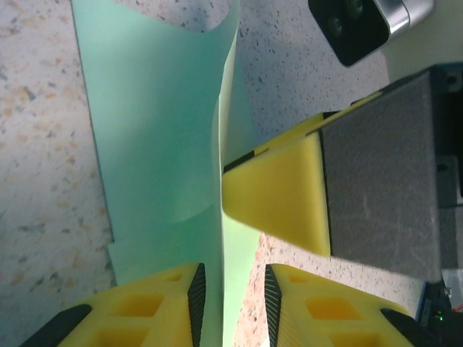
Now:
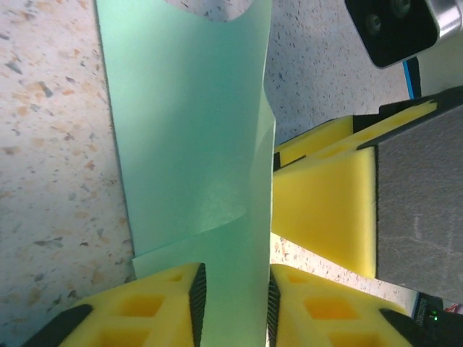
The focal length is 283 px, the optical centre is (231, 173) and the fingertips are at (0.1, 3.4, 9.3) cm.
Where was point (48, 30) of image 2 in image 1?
[31, 42]
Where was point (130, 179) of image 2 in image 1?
[109, 173]
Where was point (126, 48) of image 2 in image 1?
[104, 56]
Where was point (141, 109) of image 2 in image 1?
[119, 110]
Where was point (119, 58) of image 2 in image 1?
[97, 65]
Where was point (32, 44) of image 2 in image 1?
[17, 54]
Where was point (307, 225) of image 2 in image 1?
[268, 212]
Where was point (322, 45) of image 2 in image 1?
[303, 51]
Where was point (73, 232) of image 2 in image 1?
[55, 219]
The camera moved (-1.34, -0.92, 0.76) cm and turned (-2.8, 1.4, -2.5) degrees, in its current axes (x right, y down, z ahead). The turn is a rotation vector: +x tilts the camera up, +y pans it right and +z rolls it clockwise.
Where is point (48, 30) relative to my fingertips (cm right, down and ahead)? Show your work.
In image 1: (31, 42)
Lens distortion: small
Corrected for the turn = (31, 42) rotated by (2.8, -1.4, 2.5) degrees = (22, 13)
Disparity in x = 22 - 48 = -26 px
Pixels from centre = 22 - 231 = -209 px
Depth = (focal length · move right - pixels from centre · move ahead) / disparity = (283 · (-1.34) - (-209) · 0.76) / (-26) = (-379.22 - (-158.84)) / (-26) = -220.38 / (-26) = 8.5 cm
Right of the camera = (x - centre x) · depth / focal length = (48 - 231) · 8.5 / 283 = -5.5 cm
Down from the camera = (y - centre y) · depth / focal length = (30 - 173) · 8.5 / 283 = -4.3 cm
From the fingertips = (right, down, depth) - fingertips = (-5.5, -4.3, 8.5) - (0.1, 3.4, 9.3) = (-5.6, -7.7, -0.8) cm
Between the fingers? no
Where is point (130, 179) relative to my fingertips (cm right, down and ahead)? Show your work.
In image 1: (109, 173)
Lens distortion: small
Corrected for the turn = (109, 173) rotated by (2.8, -1.4, 2.5) degrees = (101, 154)
Disparity in x = 101 - 130 = -29 px
Pixels from centre = 101 - 231 = -130 px
Depth = (focal length · move right - pixels from centre · move ahead) / disparity = (283 · (-1.34) - (-130) · 0.76) / (-29) = (-379.22 - (-98.8)) / (-29) = -280.42 / (-29) = 9.7 cm
Right of the camera = (x - centre x) · depth / focal length = (130 - 231) · 9.7 / 283 = -3.5 cm
Down from the camera = (y - centre y) · depth / focal length = (179 - 173) · 9.7 / 283 = 0.2 cm
From the fingertips = (right, down, depth) - fingertips = (-3.5, 0.2, 9.7) - (0.1, 3.4, 9.3) = (-3.6, -3.2, 0.4) cm
Between the fingers? no
